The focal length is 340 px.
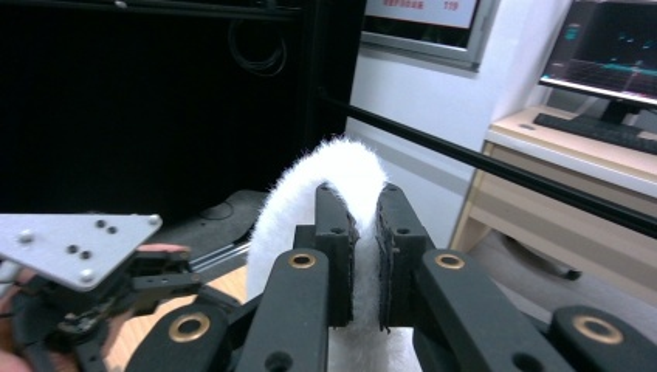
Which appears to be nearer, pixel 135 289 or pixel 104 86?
pixel 135 289

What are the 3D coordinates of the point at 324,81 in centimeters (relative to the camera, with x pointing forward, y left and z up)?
(145.4, 1.4, 45.0)

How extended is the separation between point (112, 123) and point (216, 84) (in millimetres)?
434

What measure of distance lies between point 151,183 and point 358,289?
1604 mm

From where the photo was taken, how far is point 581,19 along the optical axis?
1.257 metres

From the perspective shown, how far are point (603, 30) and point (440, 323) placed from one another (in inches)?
64.66

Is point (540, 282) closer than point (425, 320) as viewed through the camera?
No

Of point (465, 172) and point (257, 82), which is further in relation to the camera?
point (257, 82)

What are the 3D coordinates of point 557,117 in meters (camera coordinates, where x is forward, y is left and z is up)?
(1.347, -0.923, 0.277)

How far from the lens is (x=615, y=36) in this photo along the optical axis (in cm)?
121.1

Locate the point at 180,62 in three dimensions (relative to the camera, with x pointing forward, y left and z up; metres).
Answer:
(1.330, 0.585, 0.488)

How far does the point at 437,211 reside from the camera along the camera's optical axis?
1531mm

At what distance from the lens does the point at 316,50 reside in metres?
1.347

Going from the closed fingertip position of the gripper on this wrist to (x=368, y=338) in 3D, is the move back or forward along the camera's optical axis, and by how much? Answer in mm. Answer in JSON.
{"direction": "back", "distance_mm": 18}

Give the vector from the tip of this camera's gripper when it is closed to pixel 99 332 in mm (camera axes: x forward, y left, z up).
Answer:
(98, 152, -86)

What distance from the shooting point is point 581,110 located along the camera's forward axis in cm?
158.7

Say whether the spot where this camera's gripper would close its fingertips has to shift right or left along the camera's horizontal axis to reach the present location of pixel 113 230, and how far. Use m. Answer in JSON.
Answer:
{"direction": "left", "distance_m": 0.143}

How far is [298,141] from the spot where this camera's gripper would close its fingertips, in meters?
1.488

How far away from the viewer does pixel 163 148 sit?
144.5cm

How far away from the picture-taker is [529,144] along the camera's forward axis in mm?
1162

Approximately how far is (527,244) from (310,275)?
1.491 m

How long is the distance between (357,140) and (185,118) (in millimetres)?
824

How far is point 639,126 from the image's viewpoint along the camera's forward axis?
4.490 ft

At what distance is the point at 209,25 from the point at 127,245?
4.441ft

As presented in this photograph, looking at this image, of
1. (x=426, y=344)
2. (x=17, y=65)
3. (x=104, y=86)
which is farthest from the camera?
(x=104, y=86)

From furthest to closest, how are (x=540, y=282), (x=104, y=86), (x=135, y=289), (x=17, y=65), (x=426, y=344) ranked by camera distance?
(x=540, y=282)
(x=104, y=86)
(x=17, y=65)
(x=135, y=289)
(x=426, y=344)

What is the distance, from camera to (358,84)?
5.223ft
